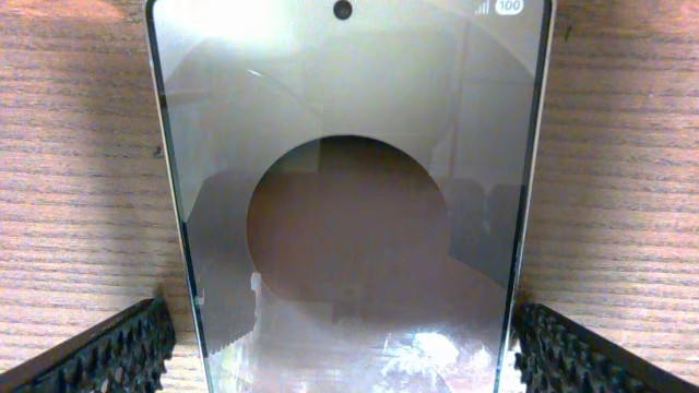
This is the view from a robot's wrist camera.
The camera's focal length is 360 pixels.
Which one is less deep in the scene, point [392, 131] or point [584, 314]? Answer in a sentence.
Point [392, 131] is closer to the camera.
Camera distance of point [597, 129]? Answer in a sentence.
I'd say 81 mm.
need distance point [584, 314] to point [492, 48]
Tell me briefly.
Somewhere around 75 mm.
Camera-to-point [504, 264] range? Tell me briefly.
About 82 mm.
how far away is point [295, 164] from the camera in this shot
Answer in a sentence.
It's 77 mm away.
